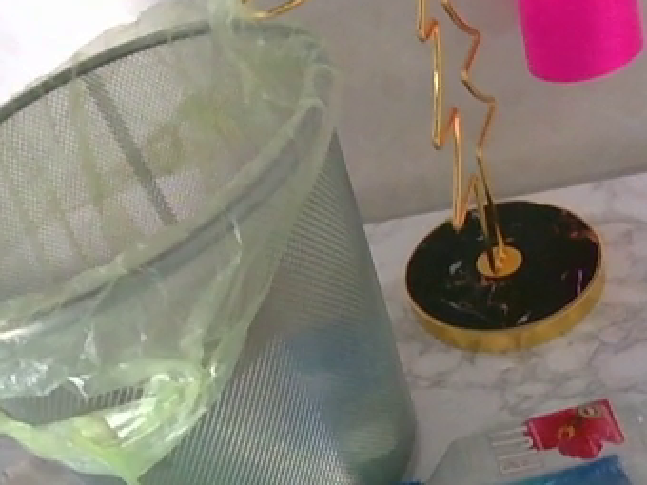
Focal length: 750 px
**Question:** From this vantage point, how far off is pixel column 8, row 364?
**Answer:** around 27.3 cm

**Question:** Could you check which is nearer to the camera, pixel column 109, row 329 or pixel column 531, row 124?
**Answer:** pixel column 109, row 329

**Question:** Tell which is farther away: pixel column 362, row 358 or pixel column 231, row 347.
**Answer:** pixel column 362, row 358

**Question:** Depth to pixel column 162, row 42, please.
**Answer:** around 47.6 cm

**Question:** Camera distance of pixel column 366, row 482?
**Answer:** around 44.4 cm

